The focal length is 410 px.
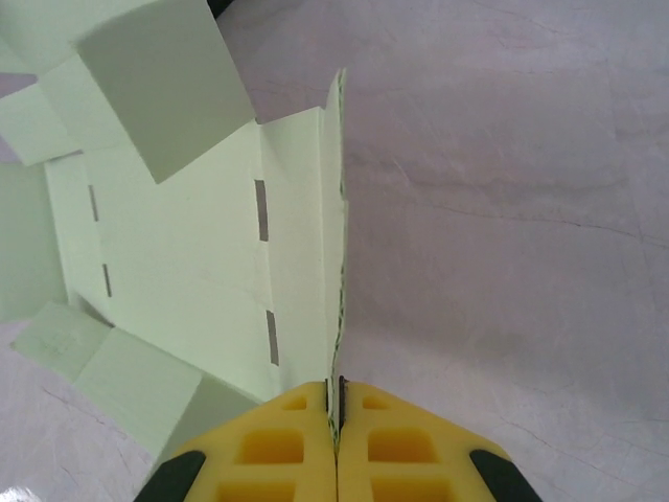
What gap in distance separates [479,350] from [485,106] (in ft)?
0.39

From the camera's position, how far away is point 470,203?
0.19 meters

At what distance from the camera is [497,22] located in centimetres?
21.0

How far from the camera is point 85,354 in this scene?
0.685 feet

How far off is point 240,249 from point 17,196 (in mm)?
181

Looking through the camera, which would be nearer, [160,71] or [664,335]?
[160,71]

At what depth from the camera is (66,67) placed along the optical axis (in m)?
0.18

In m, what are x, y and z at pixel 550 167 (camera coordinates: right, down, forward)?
(0.099, -0.038, 0.184)

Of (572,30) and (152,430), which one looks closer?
(152,430)

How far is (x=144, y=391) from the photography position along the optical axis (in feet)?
0.58

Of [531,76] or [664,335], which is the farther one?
[531,76]

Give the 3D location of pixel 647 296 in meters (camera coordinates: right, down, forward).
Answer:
(0.124, 0.017, 0.159)

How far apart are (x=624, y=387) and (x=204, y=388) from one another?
6.45 inches

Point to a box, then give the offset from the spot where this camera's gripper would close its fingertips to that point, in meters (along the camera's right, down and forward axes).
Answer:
(188, 261), offset (-0.059, -0.031, 0.074)

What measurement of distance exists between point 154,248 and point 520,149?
174 mm

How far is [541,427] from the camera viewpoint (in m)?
0.16

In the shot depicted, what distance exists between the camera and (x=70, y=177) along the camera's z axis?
22.6 centimetres

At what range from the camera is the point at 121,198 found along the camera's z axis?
0.633 ft
